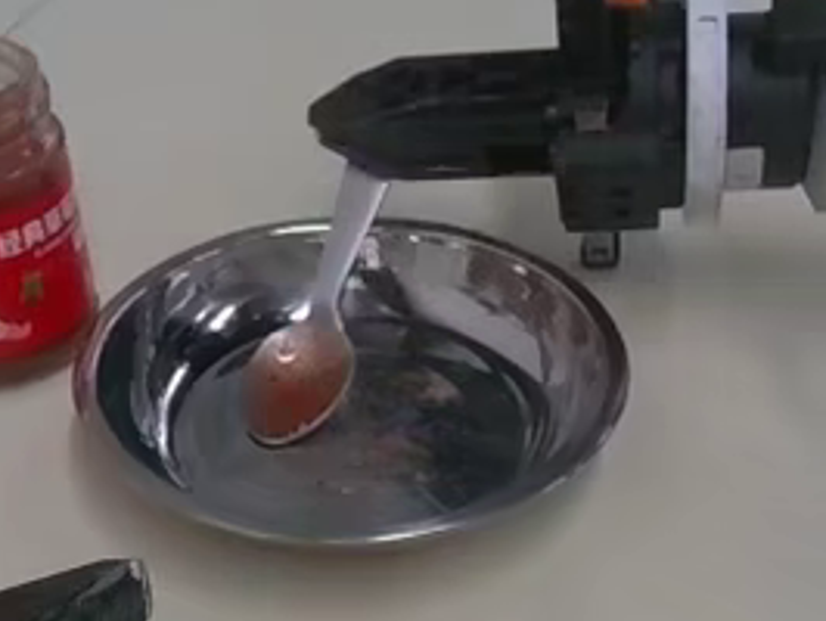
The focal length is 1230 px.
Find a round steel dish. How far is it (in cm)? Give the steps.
Position in the image: (482, 402)
Edges: (76, 383), (625, 383)
Size in the image = 625 - 76 = 549 px
Physical size ~ 13.9 cm
Distance = focal length * physical size / size in the image = 1230 * 13.9 / 549 = 31.1 cm
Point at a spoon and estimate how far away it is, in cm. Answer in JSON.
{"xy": [302, 364], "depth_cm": 33.3}
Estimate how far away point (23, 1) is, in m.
0.564
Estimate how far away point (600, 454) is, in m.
0.322
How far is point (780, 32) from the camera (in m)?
0.307
